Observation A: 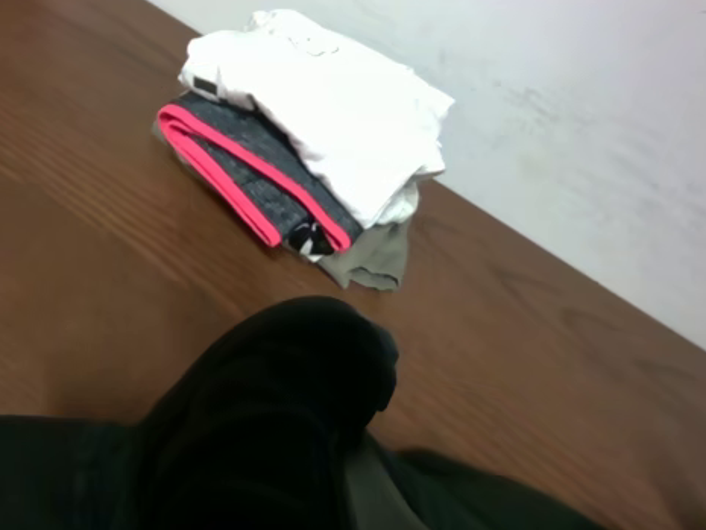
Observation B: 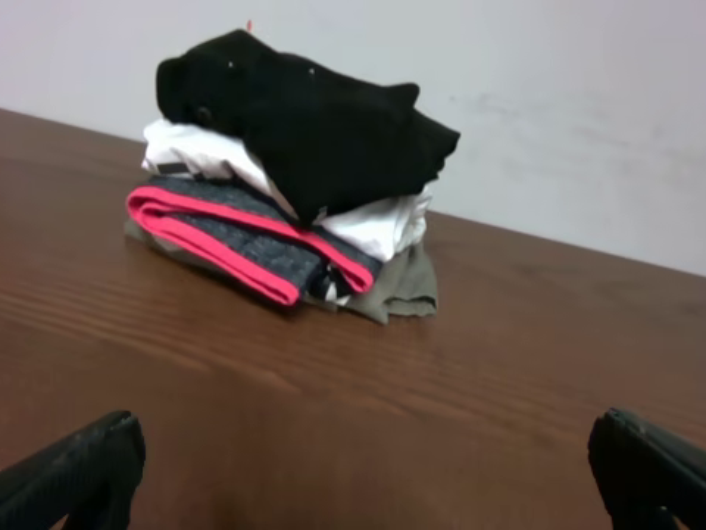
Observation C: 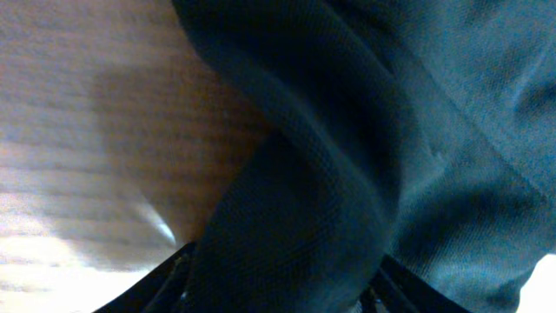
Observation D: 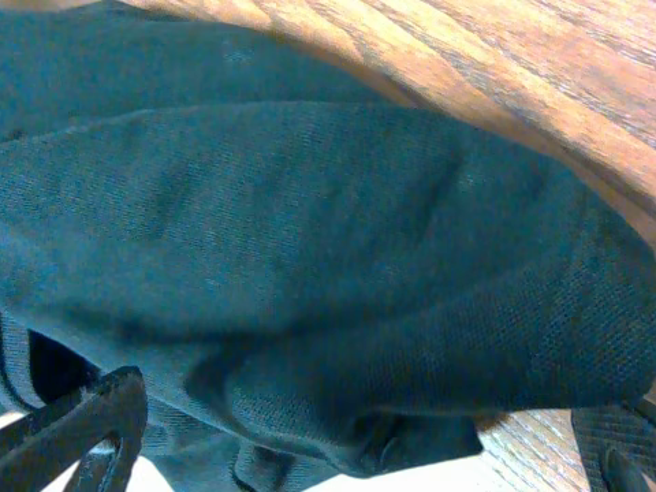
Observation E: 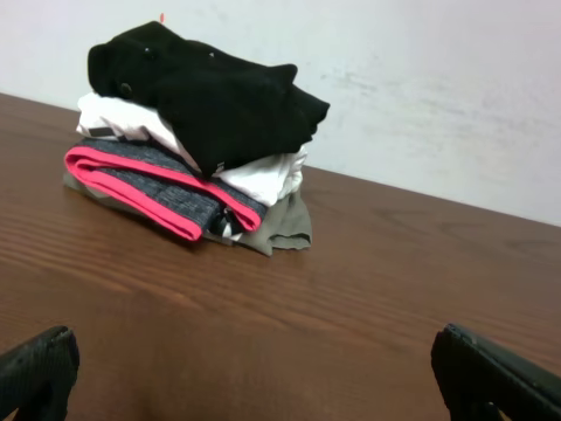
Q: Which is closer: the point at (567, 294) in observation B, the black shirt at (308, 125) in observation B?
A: the black shirt at (308, 125) in observation B
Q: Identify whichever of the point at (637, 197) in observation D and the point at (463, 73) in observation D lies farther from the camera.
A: the point at (463, 73) in observation D
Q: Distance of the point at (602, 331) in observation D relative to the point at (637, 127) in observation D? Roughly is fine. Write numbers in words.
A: seven centimetres
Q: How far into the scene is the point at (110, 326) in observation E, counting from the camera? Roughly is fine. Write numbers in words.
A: twenty-eight centimetres
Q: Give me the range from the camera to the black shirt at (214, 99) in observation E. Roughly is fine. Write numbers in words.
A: thirty-two centimetres
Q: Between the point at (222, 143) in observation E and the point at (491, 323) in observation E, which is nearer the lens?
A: the point at (222, 143) in observation E
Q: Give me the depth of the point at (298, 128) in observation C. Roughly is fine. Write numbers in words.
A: seven centimetres
